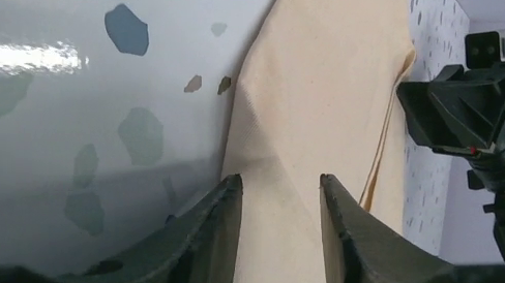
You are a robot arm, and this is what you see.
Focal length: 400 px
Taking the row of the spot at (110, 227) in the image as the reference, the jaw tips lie above it.
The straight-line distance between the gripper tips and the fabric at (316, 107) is 7.4 cm.
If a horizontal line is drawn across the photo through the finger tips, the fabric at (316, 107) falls above it.
